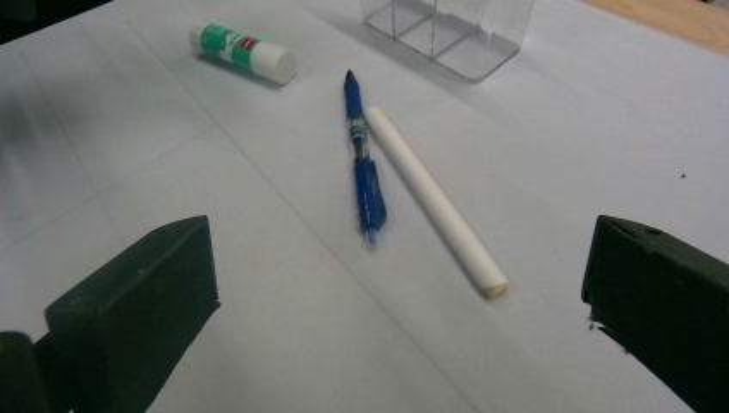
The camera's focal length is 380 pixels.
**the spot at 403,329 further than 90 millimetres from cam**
yes

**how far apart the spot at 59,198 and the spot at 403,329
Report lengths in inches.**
approx. 9.5 inches

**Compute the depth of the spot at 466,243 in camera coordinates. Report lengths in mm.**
approx. 194 millimetres

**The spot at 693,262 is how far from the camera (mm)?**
approx. 67 millimetres

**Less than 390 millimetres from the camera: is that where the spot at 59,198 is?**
yes

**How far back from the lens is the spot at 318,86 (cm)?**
approx. 28.7 centimetres

